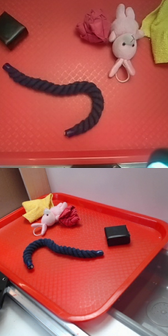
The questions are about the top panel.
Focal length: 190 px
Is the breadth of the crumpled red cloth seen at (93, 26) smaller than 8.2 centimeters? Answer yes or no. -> yes
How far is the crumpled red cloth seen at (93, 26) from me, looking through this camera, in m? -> 0.270 meters
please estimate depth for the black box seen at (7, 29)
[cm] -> 28.3 centimeters
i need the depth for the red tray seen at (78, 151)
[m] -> 0.286 meters
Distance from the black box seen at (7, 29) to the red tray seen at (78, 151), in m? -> 0.216 meters
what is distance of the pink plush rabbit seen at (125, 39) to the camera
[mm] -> 273 millimeters
